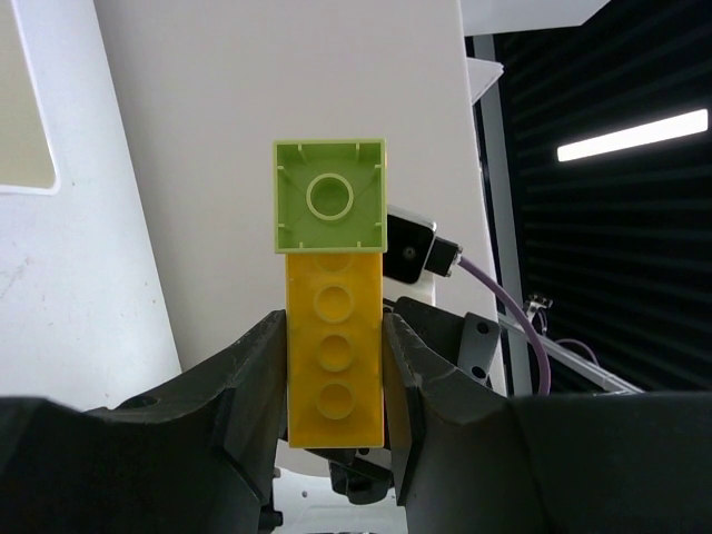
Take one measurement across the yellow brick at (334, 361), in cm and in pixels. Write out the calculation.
Physical size ≈ 6.1 cm
Edge pixels: (334, 253), (335, 447)
Apparent size = √((335 - 334)² + (447 - 253)²) = 194 px
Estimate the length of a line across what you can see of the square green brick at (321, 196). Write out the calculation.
Physical size ≈ 3.1 cm
Edge pixels: (275, 197), (384, 195)
Apparent size = √((384 - 275)² + (197 - 195)²) = 109 px
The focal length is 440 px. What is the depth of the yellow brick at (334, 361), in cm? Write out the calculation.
Depth = focal length · physical size / apparent size = 440 · 6.1 / 194 = 13.8 cm
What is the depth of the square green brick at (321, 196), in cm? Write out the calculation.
Depth = focal length · physical size / apparent size = 440 · 3.1 / 109 = 12.5 cm
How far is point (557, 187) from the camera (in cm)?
376.1
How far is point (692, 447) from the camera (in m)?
0.031
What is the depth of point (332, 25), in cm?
66.5
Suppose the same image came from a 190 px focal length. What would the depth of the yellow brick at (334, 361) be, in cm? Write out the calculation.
Depth = focal length · physical size / apparent size = 190 · 6.1 / 194 = 6.0 cm
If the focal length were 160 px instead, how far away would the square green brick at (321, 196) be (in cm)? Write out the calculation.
Depth = focal length · physical size / apparent size = 160 · 3.1 / 109 = 4.6 cm
